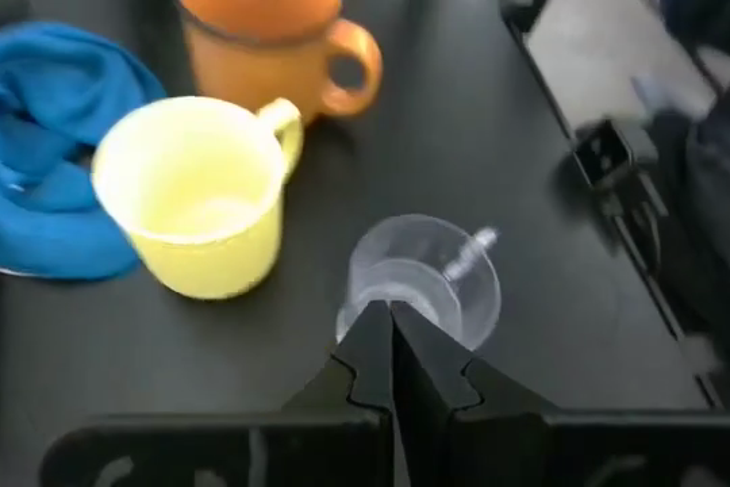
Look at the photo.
**Question:** To turn away from the orange-brown mug at [254, 72], should the wrist camera pan left or right?
**Answer:** right

**Question:** Suppose the planner flips the frame vertically. Which side, right or left, holds the yellow mug at [193, 157]?
**Answer:** left

**Question:** Imagine arms parked at each side of the frame. Which arm, left or right, would need to stretch more to reach the blue cloth at [50, 83]?
**Answer:** right

**Question:** Suppose the image is cut in two down the middle and only the right piece is saved. Is the blue cloth at [50, 83] in the saved piece?
**Answer:** no

**Question:** A gripper heading camera-right to come level with the yellow mug at [193, 157] halts here. Which error is this, overshot or stopped short?
**Answer:** overshot

